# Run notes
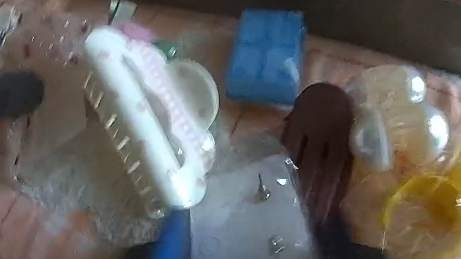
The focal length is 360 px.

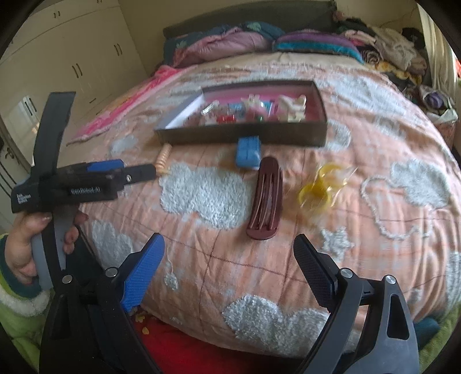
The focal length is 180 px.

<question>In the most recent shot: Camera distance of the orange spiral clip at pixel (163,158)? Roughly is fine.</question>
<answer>~28 cm</answer>
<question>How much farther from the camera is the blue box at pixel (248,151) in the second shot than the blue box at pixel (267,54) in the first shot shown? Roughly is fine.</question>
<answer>7 cm</answer>
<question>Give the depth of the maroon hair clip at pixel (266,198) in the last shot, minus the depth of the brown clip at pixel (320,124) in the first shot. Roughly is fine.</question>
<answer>6 cm</answer>
